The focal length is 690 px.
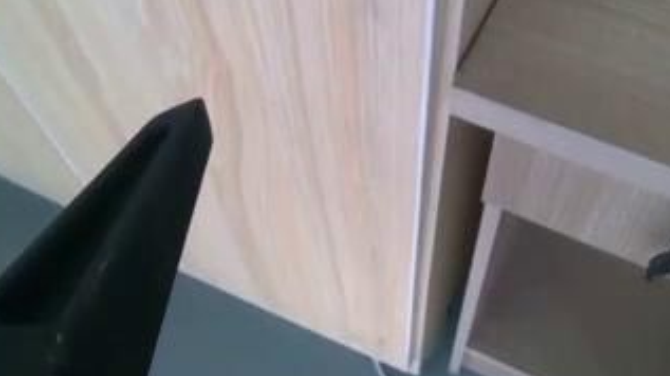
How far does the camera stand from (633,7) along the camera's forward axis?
0.403 metres

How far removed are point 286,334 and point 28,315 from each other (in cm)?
90.3

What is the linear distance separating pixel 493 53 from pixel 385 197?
0.152m

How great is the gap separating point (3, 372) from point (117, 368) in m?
0.019

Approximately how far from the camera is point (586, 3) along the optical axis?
0.405 meters

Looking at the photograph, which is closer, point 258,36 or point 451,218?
point 258,36

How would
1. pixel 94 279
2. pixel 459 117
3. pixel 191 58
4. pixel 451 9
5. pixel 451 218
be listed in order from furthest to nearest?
1. pixel 451 218
2. pixel 191 58
3. pixel 459 117
4. pixel 451 9
5. pixel 94 279

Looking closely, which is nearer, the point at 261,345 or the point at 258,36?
the point at 258,36

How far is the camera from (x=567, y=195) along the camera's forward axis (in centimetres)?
42.8

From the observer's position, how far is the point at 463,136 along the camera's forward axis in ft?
1.507

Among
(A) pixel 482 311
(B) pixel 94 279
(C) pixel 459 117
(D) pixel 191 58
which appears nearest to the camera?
(B) pixel 94 279

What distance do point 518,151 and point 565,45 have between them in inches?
2.73

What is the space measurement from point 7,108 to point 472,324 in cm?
52.0

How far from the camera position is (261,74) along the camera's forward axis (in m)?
0.444

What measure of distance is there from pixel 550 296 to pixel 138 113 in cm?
56.0

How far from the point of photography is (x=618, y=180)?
387mm

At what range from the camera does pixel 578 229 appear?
45.6cm

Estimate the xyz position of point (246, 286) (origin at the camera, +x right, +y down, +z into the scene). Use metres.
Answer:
(-0.099, 0.117, 0.856)

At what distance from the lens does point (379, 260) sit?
60.7 centimetres

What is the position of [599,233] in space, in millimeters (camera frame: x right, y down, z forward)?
(176, 31, 449)

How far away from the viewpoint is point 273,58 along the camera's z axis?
42.2 cm

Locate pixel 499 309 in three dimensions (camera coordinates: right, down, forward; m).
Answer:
(0.210, 0.153, 0.867)

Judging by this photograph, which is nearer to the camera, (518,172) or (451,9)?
(451,9)
